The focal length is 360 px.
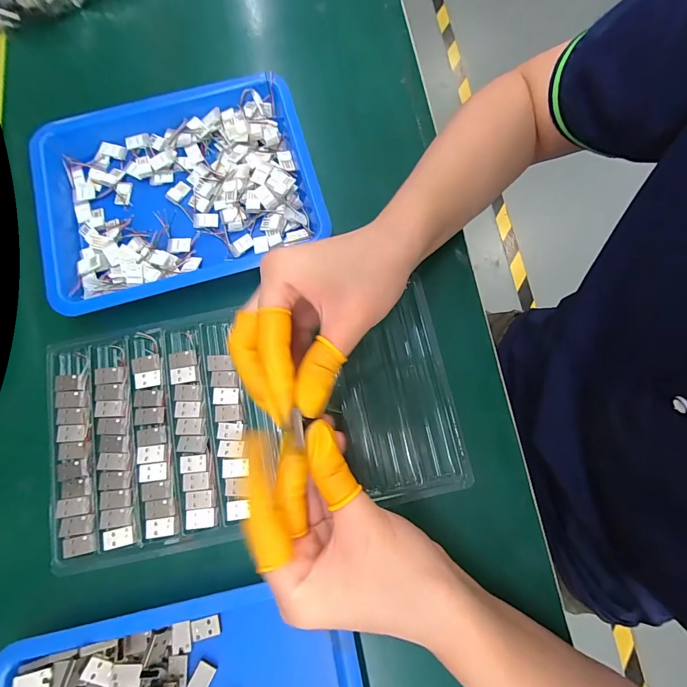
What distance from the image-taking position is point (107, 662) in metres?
0.222

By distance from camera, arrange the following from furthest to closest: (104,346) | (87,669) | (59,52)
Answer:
(59,52) → (104,346) → (87,669)

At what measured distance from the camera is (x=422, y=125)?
330mm

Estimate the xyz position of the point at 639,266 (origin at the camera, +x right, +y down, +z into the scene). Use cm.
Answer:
(19.6, -5.1, 24.0)

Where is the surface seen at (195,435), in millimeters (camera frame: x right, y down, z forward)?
(-106, 66, 260)

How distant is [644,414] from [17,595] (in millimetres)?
430

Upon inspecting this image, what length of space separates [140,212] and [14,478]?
0.222 m

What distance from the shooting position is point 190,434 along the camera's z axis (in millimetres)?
260

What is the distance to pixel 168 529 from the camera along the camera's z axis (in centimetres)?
24.7

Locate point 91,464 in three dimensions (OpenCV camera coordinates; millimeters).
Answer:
(-178, 85, 256)

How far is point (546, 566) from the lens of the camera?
0.805 feet

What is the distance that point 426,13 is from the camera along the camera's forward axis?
1.357 metres

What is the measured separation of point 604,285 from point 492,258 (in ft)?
2.948

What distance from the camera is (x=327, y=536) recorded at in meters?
0.194

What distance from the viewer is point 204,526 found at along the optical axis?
0.810 ft

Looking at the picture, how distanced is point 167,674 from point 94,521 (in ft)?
0.349

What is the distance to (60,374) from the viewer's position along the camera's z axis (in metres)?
0.270

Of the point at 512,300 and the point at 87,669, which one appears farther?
the point at 512,300

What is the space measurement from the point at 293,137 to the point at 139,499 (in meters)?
0.304

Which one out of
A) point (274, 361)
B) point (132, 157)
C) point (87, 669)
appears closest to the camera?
point (274, 361)

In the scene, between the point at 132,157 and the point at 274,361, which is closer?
the point at 274,361

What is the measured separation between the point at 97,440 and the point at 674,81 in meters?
0.416

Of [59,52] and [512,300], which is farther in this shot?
[512,300]
